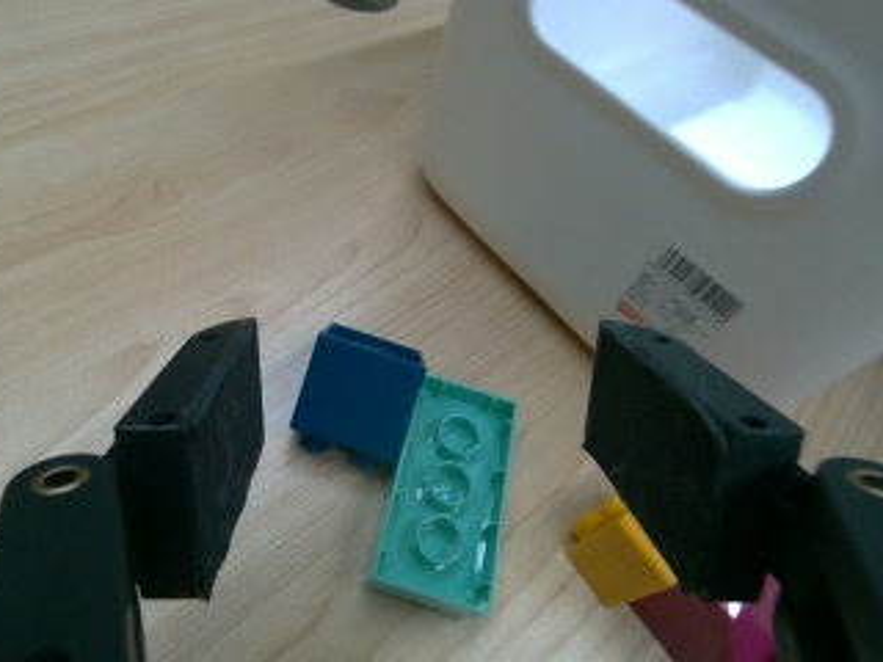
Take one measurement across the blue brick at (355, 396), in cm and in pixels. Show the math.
Physical span: about 3.1 cm
Edges: (303, 379), (408, 414)
Apparent span = sqrt((408 - 303)^2 + (414 - 379)^2) = 111 px
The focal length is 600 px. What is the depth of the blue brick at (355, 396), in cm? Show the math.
Distance from the camera = focal length * physical span / apparent span = 600 * 3.1 / 111 = 16.8 cm
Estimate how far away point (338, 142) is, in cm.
25.9
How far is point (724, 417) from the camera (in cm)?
7.0
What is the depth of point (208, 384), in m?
0.08
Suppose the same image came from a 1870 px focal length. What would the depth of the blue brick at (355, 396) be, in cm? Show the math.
Distance from the camera = focal length * physical span / apparent span = 1870 * 3.1 / 111 = 52.2 cm
